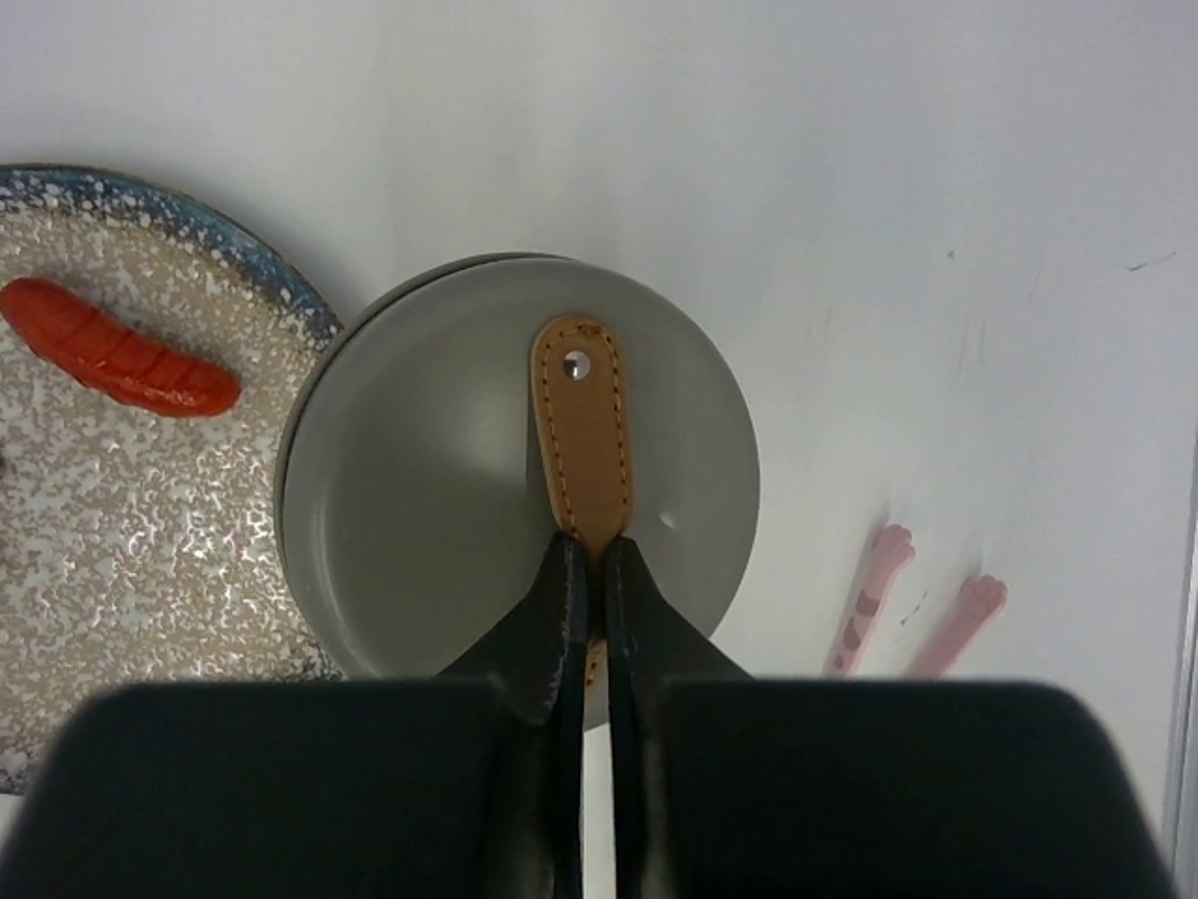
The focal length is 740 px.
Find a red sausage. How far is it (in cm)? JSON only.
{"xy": [64, 328], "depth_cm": 29.0}
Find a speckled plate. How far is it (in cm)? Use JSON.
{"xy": [139, 566], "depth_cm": 33.0}
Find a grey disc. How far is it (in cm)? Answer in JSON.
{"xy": [414, 501], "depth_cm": 14.5}
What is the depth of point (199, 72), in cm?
31.2
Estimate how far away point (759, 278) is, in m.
0.363
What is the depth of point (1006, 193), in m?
0.378
